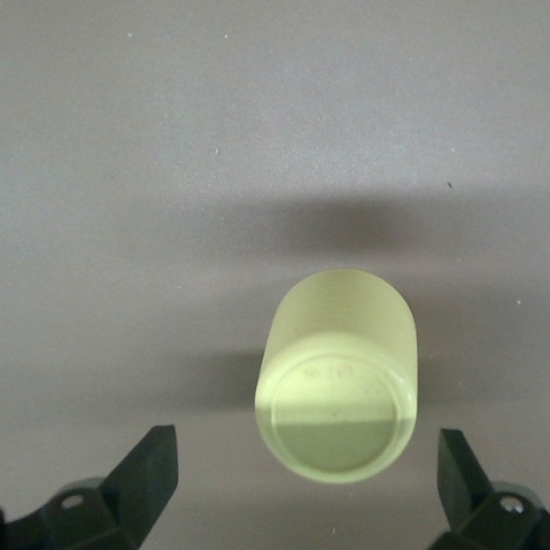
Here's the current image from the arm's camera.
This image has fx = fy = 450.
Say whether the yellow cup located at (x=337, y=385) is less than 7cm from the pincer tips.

yep

